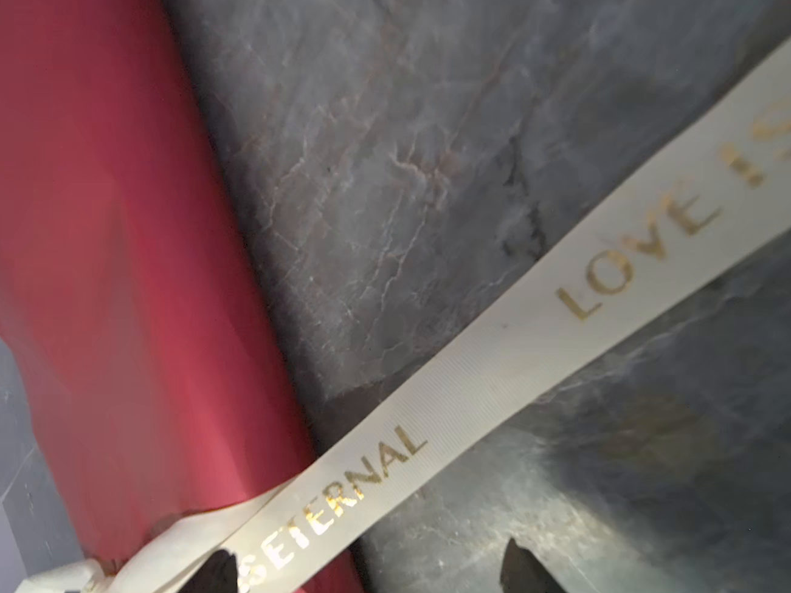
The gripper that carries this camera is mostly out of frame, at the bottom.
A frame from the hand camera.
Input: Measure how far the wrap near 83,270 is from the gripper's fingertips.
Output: 138 mm
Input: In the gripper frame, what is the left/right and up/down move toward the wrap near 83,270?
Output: left 103 mm / up 41 mm
